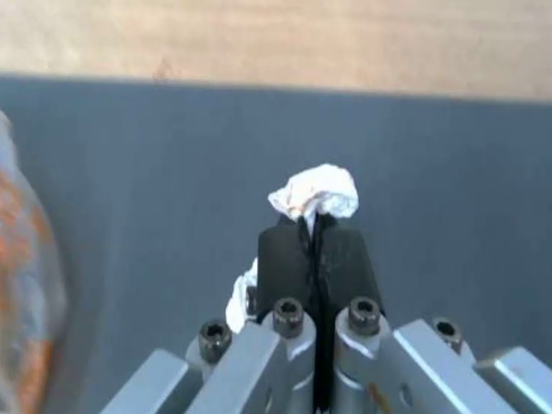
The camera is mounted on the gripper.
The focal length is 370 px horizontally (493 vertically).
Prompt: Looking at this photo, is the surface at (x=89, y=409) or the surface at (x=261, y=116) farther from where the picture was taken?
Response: The surface at (x=261, y=116).

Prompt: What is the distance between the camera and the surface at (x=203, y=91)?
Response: 6.7 inches.

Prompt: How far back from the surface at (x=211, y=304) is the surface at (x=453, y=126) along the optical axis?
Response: 1.1 inches.

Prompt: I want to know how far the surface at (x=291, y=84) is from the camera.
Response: 6.8 inches.

